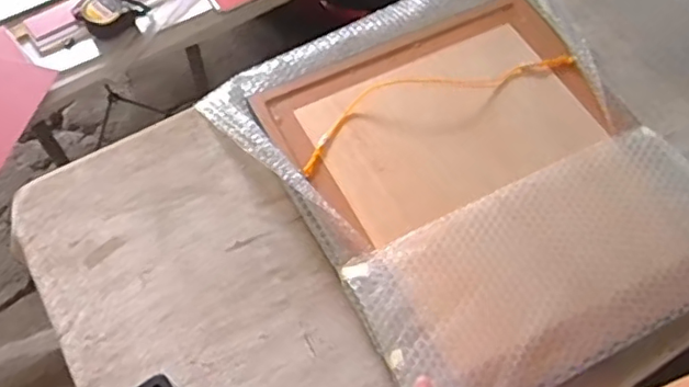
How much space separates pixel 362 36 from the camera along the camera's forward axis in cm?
96.0

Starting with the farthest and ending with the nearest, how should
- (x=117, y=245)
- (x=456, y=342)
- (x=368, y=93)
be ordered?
(x=368, y=93)
(x=117, y=245)
(x=456, y=342)

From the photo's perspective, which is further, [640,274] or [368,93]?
[368,93]

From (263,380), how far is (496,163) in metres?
0.41

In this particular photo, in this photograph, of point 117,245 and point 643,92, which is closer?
point 117,245

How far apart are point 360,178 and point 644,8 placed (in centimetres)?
54.8

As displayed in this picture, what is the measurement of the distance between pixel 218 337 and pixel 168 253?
0.13 metres

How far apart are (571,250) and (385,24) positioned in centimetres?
43.7

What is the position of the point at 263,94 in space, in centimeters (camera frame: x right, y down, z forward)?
(-11.4, -13.9, 88.2)

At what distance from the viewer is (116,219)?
2.670 ft

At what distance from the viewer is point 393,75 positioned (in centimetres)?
91.4

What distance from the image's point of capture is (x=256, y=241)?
80.5 centimetres

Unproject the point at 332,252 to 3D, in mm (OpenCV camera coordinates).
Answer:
(-15, 72, 770)

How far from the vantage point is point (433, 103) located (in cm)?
88.5

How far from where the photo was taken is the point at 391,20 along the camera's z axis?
978 mm

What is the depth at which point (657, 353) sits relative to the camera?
791 mm

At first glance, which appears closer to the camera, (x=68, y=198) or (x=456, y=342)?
(x=456, y=342)

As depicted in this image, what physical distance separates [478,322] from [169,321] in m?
0.36

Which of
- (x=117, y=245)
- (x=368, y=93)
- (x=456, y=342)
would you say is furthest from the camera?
(x=368, y=93)

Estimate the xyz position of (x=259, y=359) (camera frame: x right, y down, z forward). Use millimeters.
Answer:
(-99, 192, 728)

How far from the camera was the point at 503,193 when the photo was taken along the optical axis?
81.2cm

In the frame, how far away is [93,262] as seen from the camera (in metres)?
0.79

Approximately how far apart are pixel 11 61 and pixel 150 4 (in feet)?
0.76
